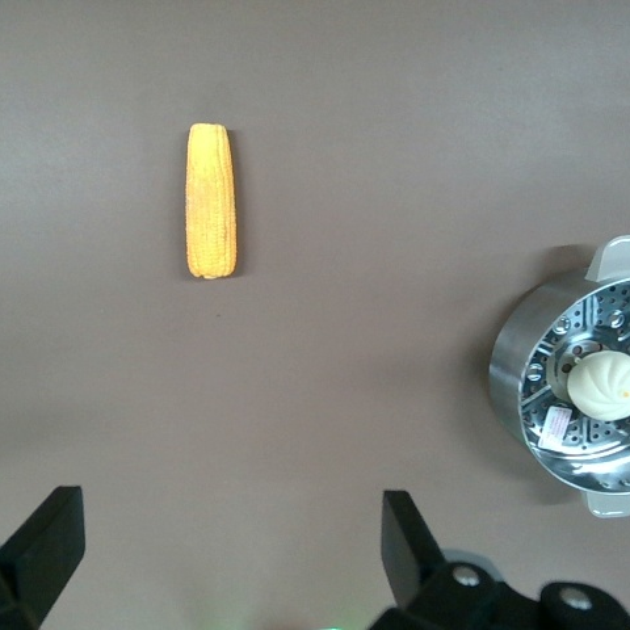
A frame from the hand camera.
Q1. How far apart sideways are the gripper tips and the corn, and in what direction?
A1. left: 4.6 centimetres

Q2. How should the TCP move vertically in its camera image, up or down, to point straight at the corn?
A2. up

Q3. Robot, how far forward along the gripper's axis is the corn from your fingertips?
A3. around 36.5 centimetres

